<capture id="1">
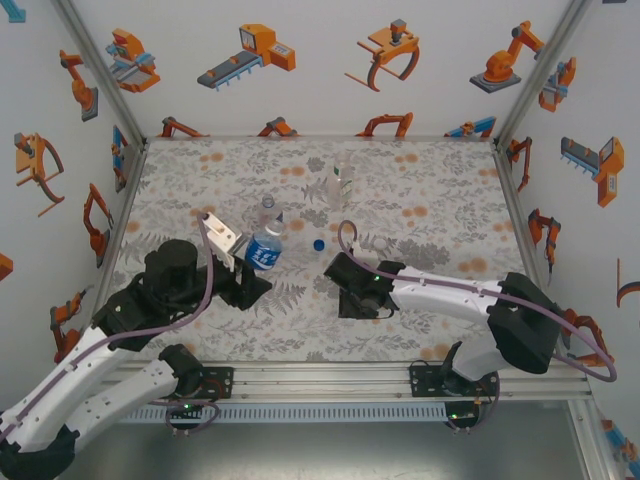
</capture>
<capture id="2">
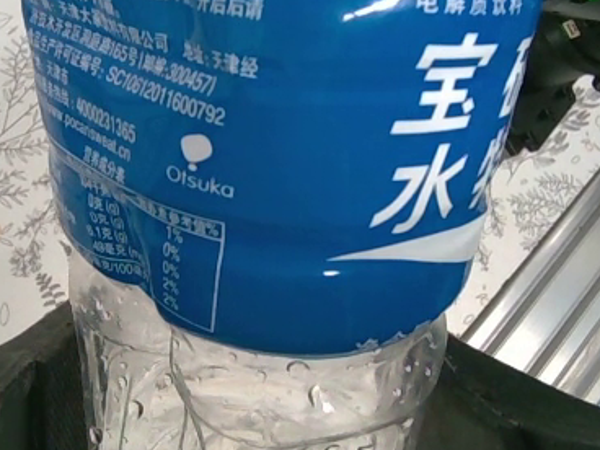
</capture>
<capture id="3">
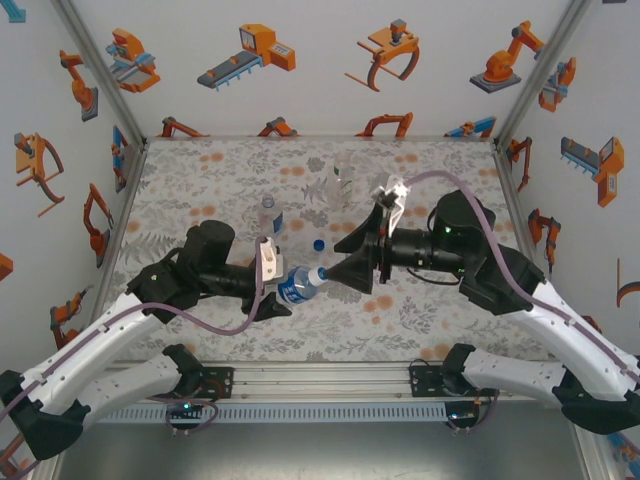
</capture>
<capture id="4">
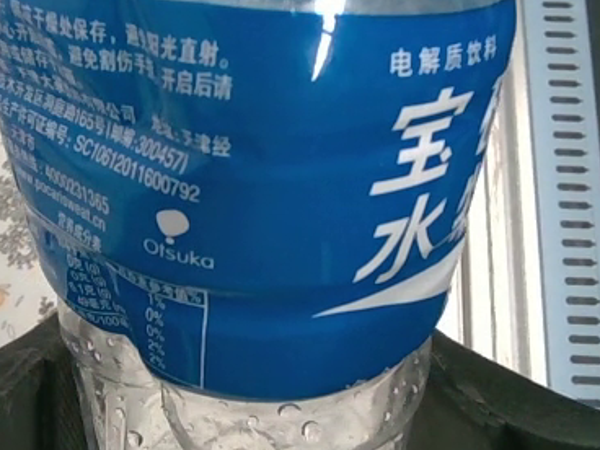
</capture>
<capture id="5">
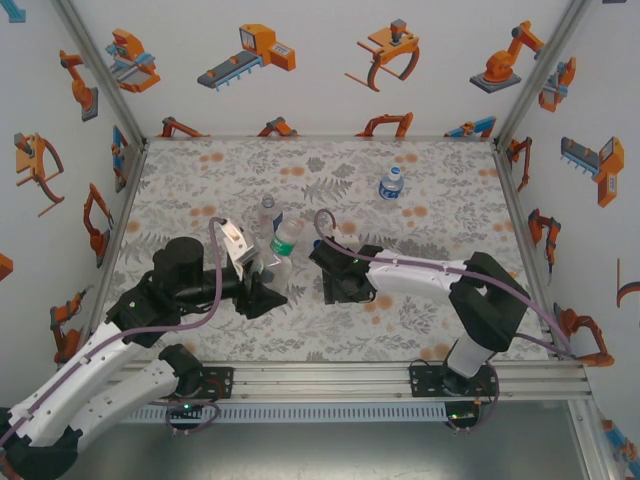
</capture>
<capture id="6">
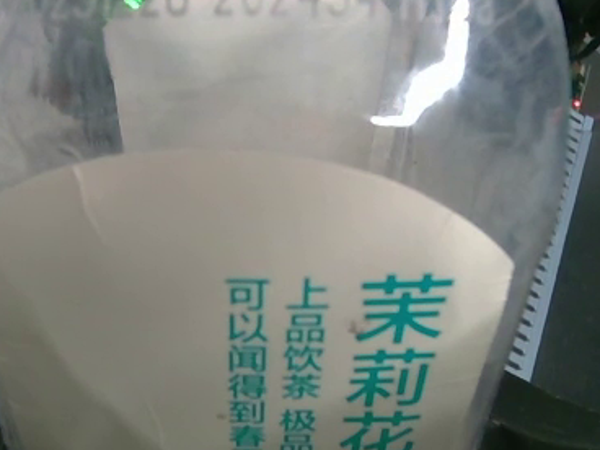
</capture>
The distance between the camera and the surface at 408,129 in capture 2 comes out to 65 mm.
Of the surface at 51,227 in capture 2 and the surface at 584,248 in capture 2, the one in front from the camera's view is the surface at 51,227 in capture 2.
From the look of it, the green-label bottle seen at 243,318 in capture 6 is 56 mm from the camera.
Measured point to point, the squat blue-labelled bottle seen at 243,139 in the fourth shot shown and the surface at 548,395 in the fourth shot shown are 58 mm apart.
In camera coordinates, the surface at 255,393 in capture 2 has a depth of 84 mm.
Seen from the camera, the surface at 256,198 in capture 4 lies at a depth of 61 mm.
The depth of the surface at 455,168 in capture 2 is 71 mm.
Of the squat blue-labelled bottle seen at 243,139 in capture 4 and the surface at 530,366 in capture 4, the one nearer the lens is the squat blue-labelled bottle seen at 243,139 in capture 4.
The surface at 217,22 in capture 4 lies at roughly 53 mm from the camera.
